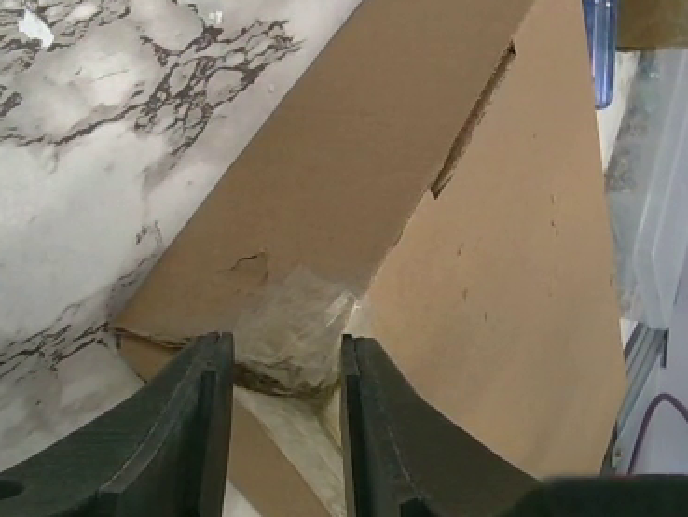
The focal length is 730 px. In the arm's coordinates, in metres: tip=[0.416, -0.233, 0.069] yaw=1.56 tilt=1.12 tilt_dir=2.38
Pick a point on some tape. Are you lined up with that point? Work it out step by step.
Tape: pixel (308, 325)
Going straight down, the gripper lands at: (282, 353)
Offset right in the picture: about 0.009 m
Offset up in the picture: about 0.004 m
Picture right, in the arm's axes = (cos(yaw), sin(yaw)) = (cos(1.56), sin(1.56)) = (0.011, 1.000)
Picture up, in the arm's axes = (-sin(yaw), cos(yaw)) = (-1.000, 0.011)
Move = offset right * picture right + offset up * picture up = 0.009 * (0.011, 1.000) + 0.004 * (-1.000, 0.011) = (-0.004, 0.009) m
Target = tip + move = (0.416, -0.233) + (-0.004, 0.009) = (0.412, -0.224) m
Distance to move = sqrt((-0.004)^2 + 0.009^2) = 0.010 m
Lined up (within 0.02 m)? 0.010 < 0.02, so yes
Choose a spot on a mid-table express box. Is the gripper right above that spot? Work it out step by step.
Mid-table express box: pixel (461, 178)
Going straight down, the gripper lands at: (282, 353)
Offset right in the picture: about 0.059 m
Offset up in the picture: about 0.034 m
Picture right, in the arm's axes = (cos(yaw), sin(yaw)) = (cos(1.56), sin(1.56)) = (0.011, 1.000)
Picture up, in the arm's axes = (-sin(yaw), cos(yaw)) = (-1.000, 0.011)
Move = offset right * picture right + offset up * picture up = 0.059 * (0.011, 1.000) + 0.034 * (-1.000, 0.011) = (-0.033, 0.059) m
Target = tip + move = (0.416, -0.233) + (-0.033, 0.059) = (0.383, -0.174) m
Distance to move = sqrt((-0.033)^2 + 0.059^2) = 0.068 m
Lined up (within 0.02 m)? 0.068 >= 0.02, so no
